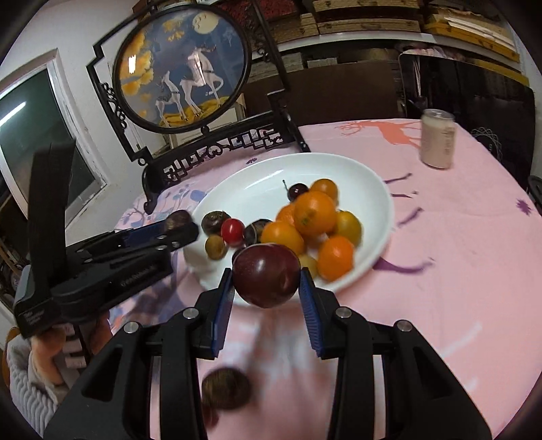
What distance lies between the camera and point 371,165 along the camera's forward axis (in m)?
0.308

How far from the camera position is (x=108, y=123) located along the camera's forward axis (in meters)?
0.928

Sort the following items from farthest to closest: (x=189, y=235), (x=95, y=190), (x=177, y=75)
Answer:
(x=95, y=190), (x=177, y=75), (x=189, y=235)

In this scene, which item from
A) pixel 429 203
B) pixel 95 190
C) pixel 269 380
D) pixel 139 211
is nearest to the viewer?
pixel 269 380

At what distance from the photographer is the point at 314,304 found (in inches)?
3.24

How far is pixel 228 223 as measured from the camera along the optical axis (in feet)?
0.793

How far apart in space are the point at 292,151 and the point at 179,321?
42.1cm

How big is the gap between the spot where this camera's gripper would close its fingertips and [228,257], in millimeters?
123

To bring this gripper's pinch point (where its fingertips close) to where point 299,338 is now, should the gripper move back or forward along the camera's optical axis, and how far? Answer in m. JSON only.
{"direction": "forward", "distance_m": 0.027}

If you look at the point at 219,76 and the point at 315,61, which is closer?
the point at 219,76

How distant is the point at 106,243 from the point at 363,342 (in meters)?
0.203

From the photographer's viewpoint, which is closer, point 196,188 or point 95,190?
point 196,188

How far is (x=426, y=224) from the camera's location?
191 mm

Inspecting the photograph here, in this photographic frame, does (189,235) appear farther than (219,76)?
No

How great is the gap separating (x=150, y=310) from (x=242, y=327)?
5.27 inches

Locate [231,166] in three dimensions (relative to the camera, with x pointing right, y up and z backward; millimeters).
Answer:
(-84, 124, -460)

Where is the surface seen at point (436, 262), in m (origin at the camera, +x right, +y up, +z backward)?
(0.168, -0.042, -0.155)

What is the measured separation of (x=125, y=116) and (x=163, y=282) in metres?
0.391

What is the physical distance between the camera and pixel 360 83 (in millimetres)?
784

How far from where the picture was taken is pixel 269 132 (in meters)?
0.433

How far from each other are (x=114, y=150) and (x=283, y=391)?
1466 millimetres

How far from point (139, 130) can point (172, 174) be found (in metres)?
1.069

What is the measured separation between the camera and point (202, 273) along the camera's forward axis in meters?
0.209

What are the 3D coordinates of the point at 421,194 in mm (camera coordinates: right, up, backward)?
(208, 36, -225)

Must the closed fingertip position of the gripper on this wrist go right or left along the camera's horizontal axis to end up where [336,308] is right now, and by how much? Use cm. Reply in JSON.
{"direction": "right", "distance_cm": 2.7}

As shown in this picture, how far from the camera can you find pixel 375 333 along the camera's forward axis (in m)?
0.065

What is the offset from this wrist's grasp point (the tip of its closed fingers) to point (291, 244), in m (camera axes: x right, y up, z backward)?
(0.019, 0.016, -0.052)
